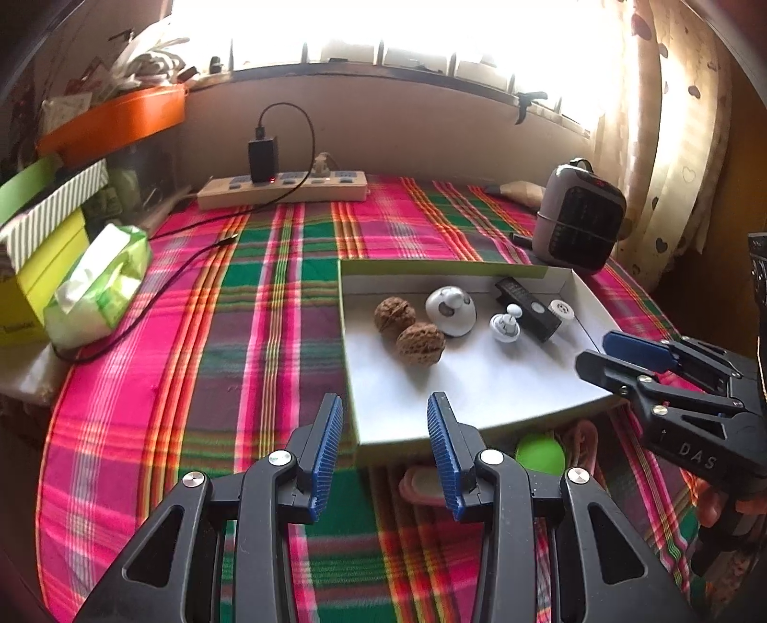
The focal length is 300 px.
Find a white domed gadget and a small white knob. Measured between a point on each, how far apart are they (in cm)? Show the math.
White domed gadget: at (450, 311), depth ≈ 21.6 cm
Small white knob: at (504, 325), depth ≈ 21.4 cm
Difference across the image ≈ 4.4 cm
Depth difference = 21.6 − 21.4 = 0.2 cm
Distance = √(difference across the image² + depth difference²) = √(4.4² + 0.2²) = 4.4 cm
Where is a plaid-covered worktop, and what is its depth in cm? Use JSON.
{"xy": [215, 359], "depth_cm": 18.4}
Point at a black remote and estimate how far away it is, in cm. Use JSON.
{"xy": [527, 309], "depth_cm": 22.4}
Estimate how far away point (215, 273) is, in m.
0.249
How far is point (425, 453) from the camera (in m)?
0.140
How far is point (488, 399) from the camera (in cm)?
18.5
